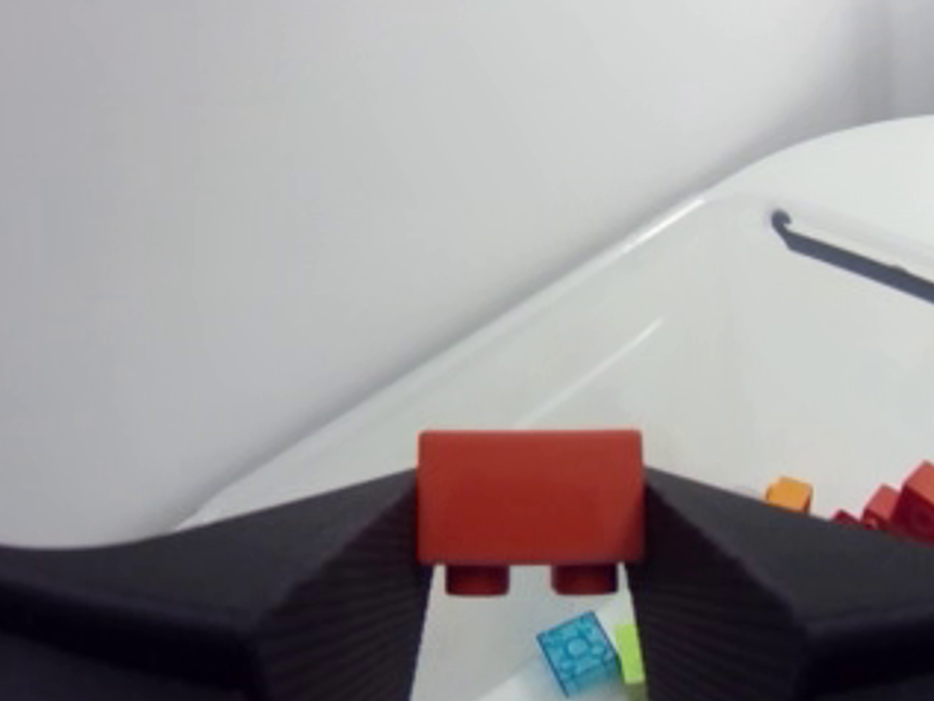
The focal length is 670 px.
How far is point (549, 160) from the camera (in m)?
0.563
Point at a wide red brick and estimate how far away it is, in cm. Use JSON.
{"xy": [531, 499], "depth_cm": 9.3}
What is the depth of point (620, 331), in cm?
28.1
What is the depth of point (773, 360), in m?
0.322
